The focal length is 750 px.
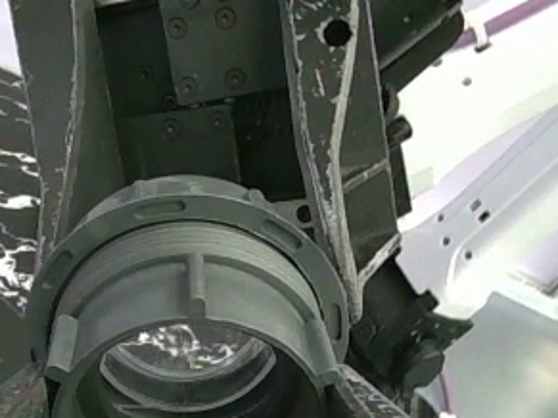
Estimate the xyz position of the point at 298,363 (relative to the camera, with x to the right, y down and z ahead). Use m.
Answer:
(0.003, 0.026, 0.126)

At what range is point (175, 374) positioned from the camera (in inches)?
5.93

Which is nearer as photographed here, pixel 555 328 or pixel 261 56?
pixel 261 56

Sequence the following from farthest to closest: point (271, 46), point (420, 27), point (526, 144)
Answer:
point (526, 144), point (420, 27), point (271, 46)

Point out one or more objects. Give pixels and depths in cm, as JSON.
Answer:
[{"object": "dark grey tubular coupling", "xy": [186, 399], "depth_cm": 14.9}]

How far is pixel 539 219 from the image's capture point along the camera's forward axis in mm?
492

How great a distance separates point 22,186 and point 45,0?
46.3 cm

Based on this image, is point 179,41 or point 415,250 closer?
point 179,41

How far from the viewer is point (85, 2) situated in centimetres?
22.6

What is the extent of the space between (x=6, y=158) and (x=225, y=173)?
1.620 ft

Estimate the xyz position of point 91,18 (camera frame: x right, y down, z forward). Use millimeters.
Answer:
(-57, -57, 227)

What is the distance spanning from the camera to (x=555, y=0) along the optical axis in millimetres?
389

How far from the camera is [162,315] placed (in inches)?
4.74

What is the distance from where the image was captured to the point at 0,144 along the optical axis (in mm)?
681

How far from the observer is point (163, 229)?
0.447 feet

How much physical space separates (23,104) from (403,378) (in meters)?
0.46

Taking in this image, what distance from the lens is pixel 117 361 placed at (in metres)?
0.15

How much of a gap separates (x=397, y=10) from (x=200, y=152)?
0.11m
